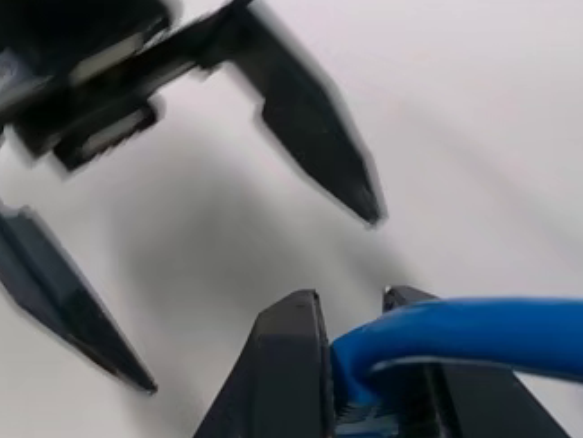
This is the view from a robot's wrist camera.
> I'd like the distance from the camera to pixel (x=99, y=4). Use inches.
7.1
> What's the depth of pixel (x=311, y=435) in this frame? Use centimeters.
6.3
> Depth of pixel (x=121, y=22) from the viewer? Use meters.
0.181
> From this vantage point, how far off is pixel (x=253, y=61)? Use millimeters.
211
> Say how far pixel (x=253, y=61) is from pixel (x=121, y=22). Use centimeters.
4.4
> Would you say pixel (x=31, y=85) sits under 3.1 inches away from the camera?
no
